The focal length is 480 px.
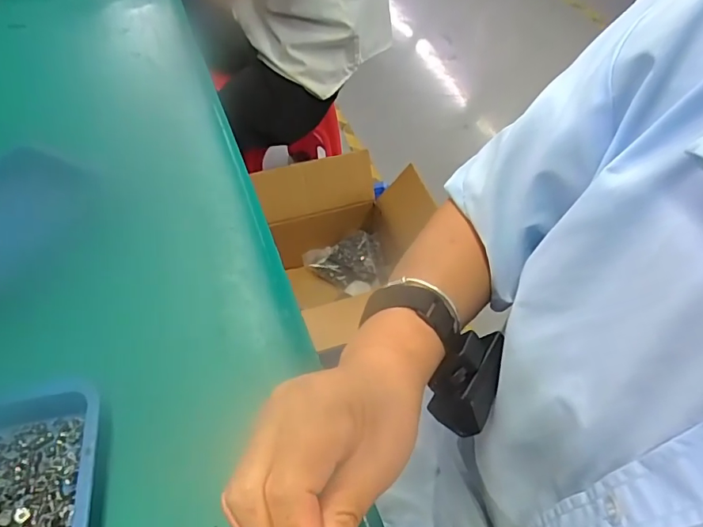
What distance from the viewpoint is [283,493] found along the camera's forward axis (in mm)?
173

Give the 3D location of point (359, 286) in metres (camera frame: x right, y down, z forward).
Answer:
(0.019, 0.057, 1.211)

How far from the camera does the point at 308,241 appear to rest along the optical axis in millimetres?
1229

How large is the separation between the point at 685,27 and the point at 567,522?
238mm

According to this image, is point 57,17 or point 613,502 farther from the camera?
point 57,17

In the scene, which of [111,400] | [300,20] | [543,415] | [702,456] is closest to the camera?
[702,456]

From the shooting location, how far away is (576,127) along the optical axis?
24.6 centimetres

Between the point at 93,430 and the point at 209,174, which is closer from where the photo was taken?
the point at 93,430

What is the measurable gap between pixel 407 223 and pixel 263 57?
0.495 meters

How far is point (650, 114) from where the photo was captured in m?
0.222

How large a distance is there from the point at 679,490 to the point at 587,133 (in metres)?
0.165

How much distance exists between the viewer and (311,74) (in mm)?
985

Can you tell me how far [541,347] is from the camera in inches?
10.71

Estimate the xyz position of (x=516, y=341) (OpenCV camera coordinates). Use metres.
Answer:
(0.099, 0.047, 0.288)

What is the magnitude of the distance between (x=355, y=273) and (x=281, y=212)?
0.240 meters

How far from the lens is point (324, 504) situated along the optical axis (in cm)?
19.0

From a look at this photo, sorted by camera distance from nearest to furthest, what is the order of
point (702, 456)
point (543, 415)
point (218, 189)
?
point (702, 456) → point (543, 415) → point (218, 189)

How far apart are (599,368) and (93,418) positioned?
0.290m

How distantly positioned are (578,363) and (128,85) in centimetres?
56.0

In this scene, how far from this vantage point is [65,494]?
279 millimetres

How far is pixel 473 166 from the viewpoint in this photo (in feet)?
1.181

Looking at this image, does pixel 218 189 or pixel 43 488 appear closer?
pixel 43 488

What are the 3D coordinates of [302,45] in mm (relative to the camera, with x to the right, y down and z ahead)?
(-99, -435, 957)
